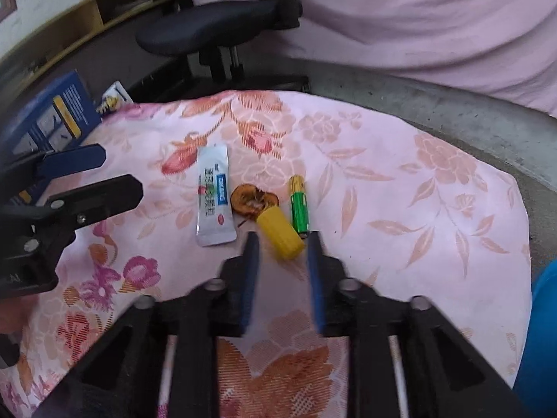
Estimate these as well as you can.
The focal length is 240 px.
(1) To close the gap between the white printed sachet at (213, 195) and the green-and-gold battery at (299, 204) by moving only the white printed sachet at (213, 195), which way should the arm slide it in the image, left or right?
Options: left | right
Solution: right
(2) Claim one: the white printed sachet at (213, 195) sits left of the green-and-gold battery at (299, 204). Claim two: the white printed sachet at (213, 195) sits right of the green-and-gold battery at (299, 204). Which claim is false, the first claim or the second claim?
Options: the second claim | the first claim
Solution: the second claim
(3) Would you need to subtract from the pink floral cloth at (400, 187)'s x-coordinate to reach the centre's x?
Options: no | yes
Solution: yes
